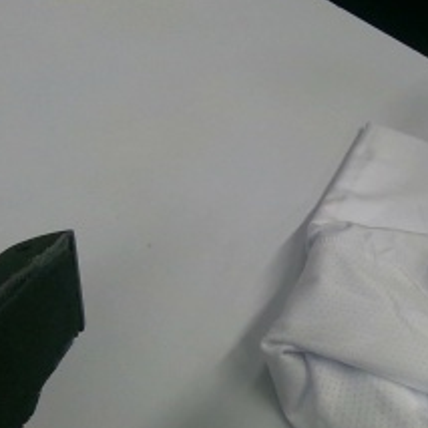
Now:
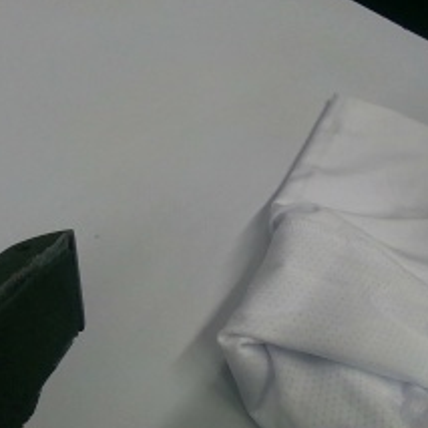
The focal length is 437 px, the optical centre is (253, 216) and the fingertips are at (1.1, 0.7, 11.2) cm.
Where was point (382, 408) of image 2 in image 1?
[412, 419]
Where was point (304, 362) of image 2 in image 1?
[339, 371]
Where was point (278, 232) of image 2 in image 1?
[313, 248]
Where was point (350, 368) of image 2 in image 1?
[382, 379]
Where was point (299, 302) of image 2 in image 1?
[335, 313]
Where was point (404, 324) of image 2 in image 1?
out of view
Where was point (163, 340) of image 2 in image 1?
[209, 344]
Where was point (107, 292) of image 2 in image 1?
[156, 296]
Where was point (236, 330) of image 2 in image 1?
[278, 338]
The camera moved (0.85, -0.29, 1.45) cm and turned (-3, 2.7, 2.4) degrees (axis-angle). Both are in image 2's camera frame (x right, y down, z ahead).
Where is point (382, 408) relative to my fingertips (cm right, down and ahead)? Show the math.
Match in image 1: (412, 419)
Lens distortion: small
With the camera's turn undone = (412, 419) rotated by (3, -2.7, -2.4) degrees = (393, 383)
Shift in y = 383 - 408 = -25 px
Pixels from centre = 383 - 216 = 167 px
Depth = (focal length * move down - pixels from centre * move ahead) / shift = (437 * (-0.29) - 167 * 1.45) / (-25) = (-126.73 - 242.15) / (-25) = -368.88 / (-25) = 14.8 cm
Right of the camera = (x - centre x) * depth / focal length = (382 - 253) * 14.8 / 437 = 4.4 cm
Down from the camera = (y - centre y) * depth / focal length = (408 - 216) * 14.8 / 437 = 6.5 cm
Offset = (right, down, depth) - fingertips = (4.4, 6.5, 14.8) - (1.1, 0.7, 11.2) = (3.3, 5.8, 3.6) cm
Would the fingertips close on that exact spot? no
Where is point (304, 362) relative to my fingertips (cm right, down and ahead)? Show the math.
Match in image 1: (339, 371)
Lens distortion: small
With the camera's turn undone = (339, 371) rotated by (3, -2.7, -2.4) degrees = (322, 341)
Shift in y = 341 - 362 = -21 px
Pixels from centre = 341 - 216 = 125 px
Depth = (focal length * move down - pixels from centre * move ahead) / shift = (437 * (-0.29) - 125 * 1.45) / (-21) = (-126.73 - 181.25) / (-21) = -307.98 / (-21) = 14.7 cm
Right of the camera = (x - centre x) * depth / focal length = (304 - 253) * 14.7 / 437 = 1.7 cm
Down from the camera = (y - centre y) * depth / focal length = (362 - 216) * 14.7 / 437 = 4.9 cm
Offset = (right, down, depth) - fingertips = (1.7, 4.9, 14.7) - (1.1, 0.7, 11.2) = (0.6, 4.2, 3.5) cm
Would the fingertips close on that exact spot? no
